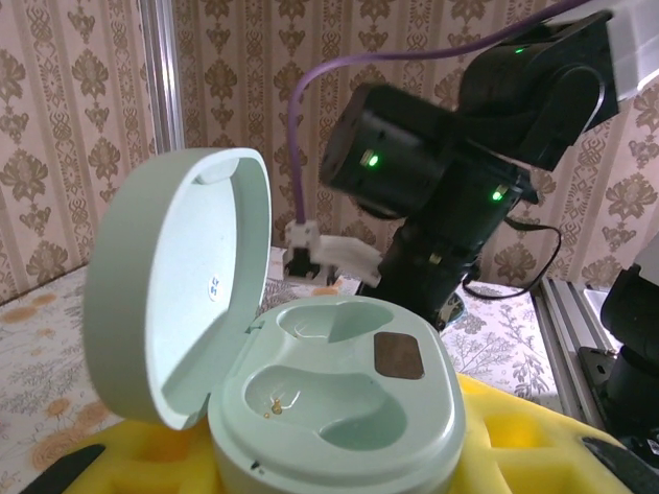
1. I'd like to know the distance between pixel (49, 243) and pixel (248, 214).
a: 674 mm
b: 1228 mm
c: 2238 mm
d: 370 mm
a
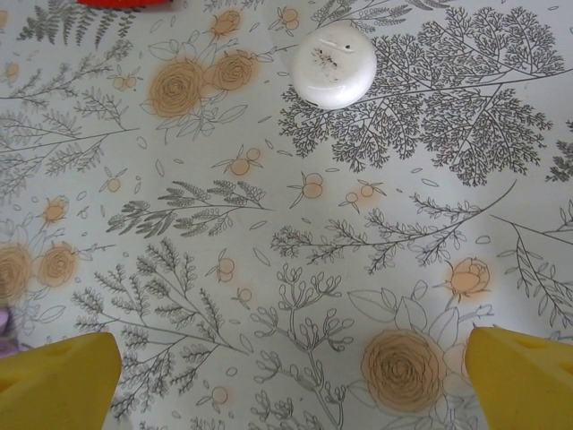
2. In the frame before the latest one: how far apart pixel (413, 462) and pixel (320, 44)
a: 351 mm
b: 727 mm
b
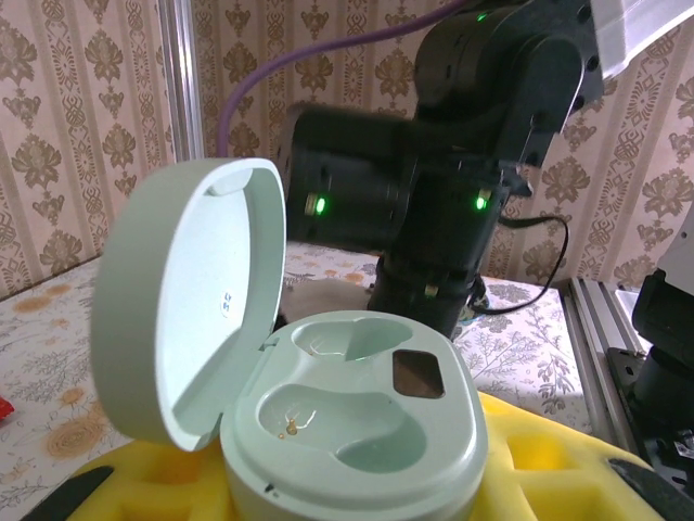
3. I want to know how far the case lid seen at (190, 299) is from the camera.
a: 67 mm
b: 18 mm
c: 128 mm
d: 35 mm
a
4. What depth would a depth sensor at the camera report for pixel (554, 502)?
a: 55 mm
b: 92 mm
a
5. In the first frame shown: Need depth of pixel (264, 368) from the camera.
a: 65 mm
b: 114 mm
a
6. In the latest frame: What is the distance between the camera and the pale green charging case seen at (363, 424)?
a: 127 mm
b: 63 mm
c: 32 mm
b
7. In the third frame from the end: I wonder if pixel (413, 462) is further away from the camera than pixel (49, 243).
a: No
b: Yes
a
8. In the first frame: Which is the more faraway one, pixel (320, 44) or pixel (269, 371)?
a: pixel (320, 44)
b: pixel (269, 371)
a
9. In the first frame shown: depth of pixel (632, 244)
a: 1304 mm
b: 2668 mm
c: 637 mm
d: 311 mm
c
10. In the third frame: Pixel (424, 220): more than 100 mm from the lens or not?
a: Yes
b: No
a
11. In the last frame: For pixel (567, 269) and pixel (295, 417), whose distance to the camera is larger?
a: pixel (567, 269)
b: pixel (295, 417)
a
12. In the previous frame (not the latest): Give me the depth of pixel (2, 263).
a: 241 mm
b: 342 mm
a
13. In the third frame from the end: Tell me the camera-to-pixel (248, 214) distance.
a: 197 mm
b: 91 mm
b
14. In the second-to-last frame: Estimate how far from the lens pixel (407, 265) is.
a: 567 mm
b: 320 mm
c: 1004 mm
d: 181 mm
d
